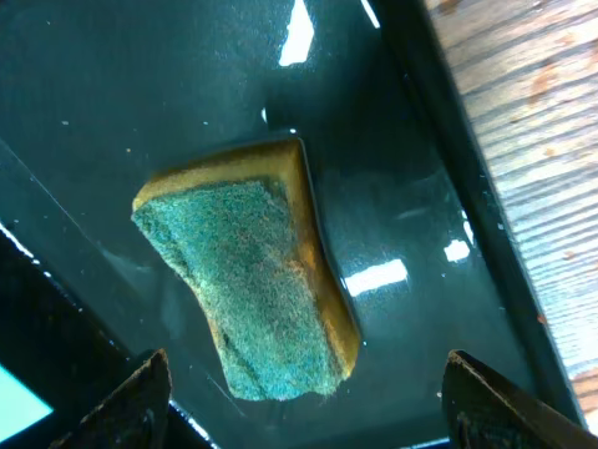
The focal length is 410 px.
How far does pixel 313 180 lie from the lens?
145 millimetres

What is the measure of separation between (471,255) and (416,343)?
0.162 ft

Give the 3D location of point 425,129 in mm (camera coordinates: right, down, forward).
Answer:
(42, -31, 132)

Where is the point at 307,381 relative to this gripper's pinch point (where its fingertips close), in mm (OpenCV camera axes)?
(2, 27, 64)

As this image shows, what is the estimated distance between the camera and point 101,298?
7.26 inches

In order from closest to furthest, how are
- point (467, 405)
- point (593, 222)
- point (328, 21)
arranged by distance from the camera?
point (467, 405) → point (328, 21) → point (593, 222)

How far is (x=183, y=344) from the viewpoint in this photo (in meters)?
0.19

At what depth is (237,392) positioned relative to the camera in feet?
0.55

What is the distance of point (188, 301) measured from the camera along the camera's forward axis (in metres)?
0.18

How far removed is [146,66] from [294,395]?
0.13 m

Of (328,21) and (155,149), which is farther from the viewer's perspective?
(155,149)

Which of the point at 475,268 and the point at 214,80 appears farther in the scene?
the point at 475,268

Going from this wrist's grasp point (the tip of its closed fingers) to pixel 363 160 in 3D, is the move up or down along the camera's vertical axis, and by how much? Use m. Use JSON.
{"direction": "up", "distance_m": 0.057}

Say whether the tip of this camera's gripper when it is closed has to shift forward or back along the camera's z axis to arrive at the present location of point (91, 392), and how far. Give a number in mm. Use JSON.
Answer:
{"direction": "back", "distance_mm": 24}

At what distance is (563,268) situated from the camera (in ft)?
0.51

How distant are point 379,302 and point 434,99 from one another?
0.274 ft

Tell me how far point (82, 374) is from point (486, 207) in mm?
182

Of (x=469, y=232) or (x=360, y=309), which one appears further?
(x=360, y=309)

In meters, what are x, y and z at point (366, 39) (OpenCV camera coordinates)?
(0.021, -0.056, 0.121)

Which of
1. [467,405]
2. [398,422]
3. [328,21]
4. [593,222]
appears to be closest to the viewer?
[467,405]

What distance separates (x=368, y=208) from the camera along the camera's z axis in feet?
0.49

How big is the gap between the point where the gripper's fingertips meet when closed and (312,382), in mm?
69

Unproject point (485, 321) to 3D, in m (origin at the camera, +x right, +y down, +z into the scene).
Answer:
(0.078, 0.040, 0.167)

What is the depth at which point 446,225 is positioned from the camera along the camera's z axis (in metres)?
0.15

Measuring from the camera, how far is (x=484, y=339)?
0.562 ft

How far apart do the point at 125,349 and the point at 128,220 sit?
0.07 m

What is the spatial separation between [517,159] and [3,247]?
204 mm
